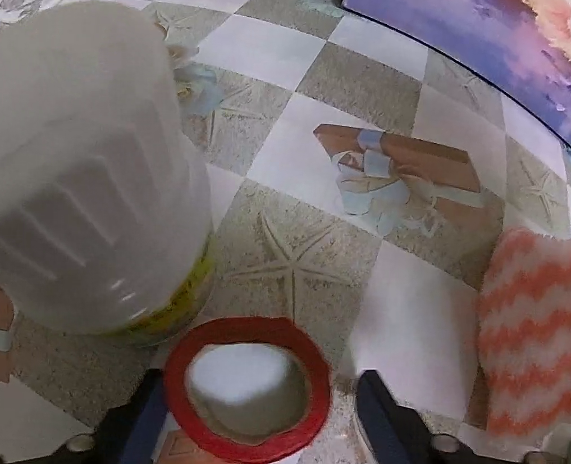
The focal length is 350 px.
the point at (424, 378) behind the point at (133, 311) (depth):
6.3cm
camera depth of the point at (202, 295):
10.9cm
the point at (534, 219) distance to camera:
17.4cm
